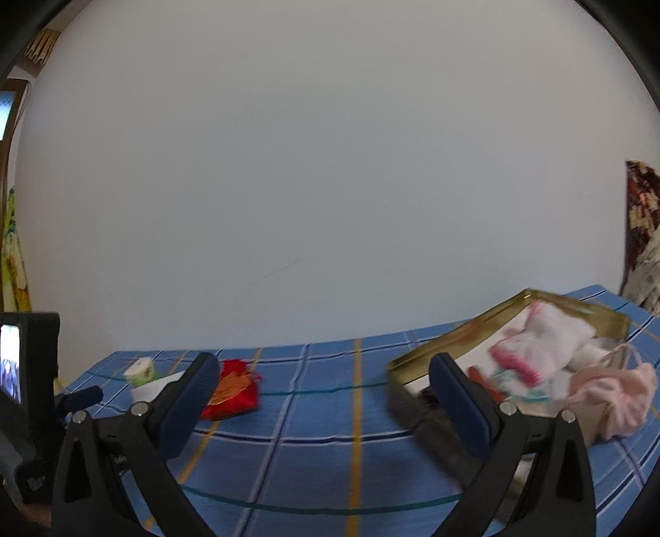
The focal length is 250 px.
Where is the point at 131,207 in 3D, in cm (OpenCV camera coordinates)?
(-34.2, -12.8, 32.9)

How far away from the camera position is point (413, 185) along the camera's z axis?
306mm

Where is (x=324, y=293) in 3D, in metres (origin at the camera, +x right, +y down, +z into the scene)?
(-0.002, 0.019, 0.350)

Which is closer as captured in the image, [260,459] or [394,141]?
[260,459]

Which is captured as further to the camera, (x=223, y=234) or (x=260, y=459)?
(x=223, y=234)

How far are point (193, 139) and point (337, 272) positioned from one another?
0.984 feet

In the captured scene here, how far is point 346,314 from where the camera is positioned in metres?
0.356

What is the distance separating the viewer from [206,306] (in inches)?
14.36

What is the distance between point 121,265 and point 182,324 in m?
0.177

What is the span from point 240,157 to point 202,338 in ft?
0.964

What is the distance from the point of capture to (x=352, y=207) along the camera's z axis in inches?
12.55

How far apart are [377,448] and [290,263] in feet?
0.828

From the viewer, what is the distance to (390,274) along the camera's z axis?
33.9cm

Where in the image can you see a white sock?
[549, 339]

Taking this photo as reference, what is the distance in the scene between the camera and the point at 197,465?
153mm

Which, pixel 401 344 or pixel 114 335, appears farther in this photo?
pixel 114 335

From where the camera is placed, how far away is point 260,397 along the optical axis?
0.252m

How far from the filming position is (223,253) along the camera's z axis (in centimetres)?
34.2
